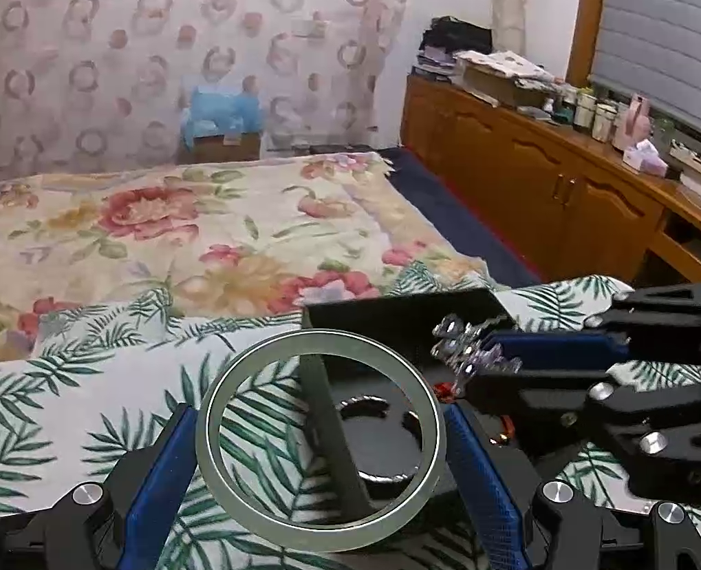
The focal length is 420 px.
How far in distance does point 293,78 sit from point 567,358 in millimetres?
2028

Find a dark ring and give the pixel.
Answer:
[380, 410]

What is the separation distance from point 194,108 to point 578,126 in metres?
1.711

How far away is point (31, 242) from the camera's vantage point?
0.784 m

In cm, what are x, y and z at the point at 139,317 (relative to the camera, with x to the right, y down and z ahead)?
(-32.6, 4.9, 60.0)

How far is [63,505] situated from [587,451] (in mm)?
292

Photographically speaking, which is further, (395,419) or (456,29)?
(456,29)

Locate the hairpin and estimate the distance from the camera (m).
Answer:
[462,348], 0.167 m

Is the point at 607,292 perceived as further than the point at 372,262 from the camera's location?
No

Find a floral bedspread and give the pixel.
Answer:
(201, 231)

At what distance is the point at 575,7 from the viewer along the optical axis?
1.458m

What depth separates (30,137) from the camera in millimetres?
1437

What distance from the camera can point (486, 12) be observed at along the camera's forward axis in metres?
1.955

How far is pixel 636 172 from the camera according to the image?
44.48 inches

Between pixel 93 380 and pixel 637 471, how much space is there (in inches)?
11.18

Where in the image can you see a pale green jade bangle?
(325,534)

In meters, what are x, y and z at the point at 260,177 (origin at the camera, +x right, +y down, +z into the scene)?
(-0.264, -0.321, 1.211)

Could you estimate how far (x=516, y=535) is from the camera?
0.217 ft

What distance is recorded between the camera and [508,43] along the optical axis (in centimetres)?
176.3

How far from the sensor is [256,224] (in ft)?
3.312

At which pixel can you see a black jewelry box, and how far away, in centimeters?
(407, 307), 26.0 centimeters

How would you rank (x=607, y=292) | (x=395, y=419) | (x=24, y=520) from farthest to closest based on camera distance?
(x=607, y=292), (x=395, y=419), (x=24, y=520)
